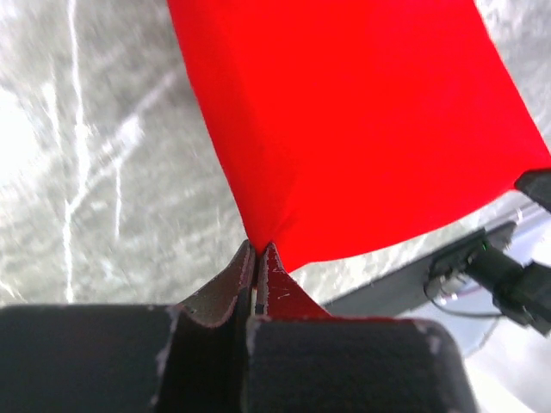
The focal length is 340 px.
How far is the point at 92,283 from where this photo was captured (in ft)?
0.802

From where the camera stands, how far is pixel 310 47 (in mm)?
200

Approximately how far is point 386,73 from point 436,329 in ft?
0.767

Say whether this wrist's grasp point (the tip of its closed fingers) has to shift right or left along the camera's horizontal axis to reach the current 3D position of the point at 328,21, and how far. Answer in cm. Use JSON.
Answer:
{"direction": "right", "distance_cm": 3.8}

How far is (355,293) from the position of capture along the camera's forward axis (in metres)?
0.439

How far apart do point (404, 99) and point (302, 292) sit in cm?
20.1

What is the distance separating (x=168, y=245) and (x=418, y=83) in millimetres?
221

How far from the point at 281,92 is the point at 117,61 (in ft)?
0.300

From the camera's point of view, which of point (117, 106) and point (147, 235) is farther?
point (147, 235)

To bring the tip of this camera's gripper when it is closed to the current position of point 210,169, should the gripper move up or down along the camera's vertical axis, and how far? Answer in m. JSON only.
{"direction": "up", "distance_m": 0.046}

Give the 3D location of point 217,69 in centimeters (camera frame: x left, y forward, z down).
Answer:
(3.0, 18.0, -7.5)

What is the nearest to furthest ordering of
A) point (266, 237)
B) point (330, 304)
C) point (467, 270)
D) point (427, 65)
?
point (266, 237)
point (427, 65)
point (330, 304)
point (467, 270)

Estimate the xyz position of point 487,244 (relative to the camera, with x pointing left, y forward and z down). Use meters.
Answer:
(-0.344, 0.538, 0.058)

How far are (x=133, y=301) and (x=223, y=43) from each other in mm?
207

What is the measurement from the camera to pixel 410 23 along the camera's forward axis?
22.7 cm

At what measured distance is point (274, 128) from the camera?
202 millimetres

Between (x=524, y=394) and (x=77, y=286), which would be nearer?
(x=77, y=286)

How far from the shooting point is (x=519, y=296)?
1.511 ft

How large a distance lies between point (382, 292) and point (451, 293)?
0.648 feet

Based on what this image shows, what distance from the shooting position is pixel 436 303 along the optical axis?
593mm

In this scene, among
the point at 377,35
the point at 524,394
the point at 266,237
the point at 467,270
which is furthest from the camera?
the point at 524,394

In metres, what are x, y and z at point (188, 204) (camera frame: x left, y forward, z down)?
(0.063, 0.249, -0.003)

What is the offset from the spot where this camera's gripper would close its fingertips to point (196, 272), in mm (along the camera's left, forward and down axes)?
(60, 139, 37)

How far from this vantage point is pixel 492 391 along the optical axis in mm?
1022

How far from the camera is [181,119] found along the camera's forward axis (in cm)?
21.4

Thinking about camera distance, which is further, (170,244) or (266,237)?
(170,244)

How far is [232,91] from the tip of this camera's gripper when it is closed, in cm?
9.1
